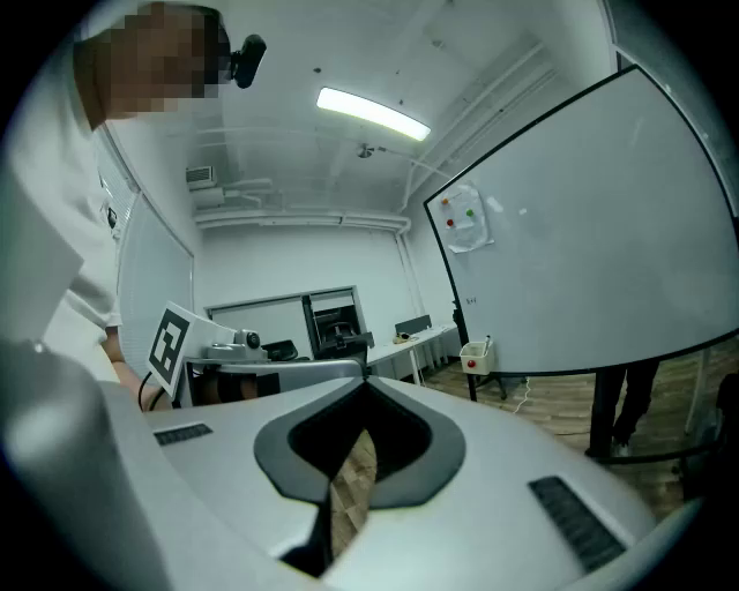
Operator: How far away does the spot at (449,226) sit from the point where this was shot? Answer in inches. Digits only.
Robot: 29.2
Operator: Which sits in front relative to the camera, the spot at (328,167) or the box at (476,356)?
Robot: box at (476,356)
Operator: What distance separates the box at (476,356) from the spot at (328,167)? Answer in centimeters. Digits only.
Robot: 297.2
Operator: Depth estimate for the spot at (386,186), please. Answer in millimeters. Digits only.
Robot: 3022
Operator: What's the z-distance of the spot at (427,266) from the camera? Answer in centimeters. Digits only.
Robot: 311.4
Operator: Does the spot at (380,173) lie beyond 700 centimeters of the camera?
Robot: No
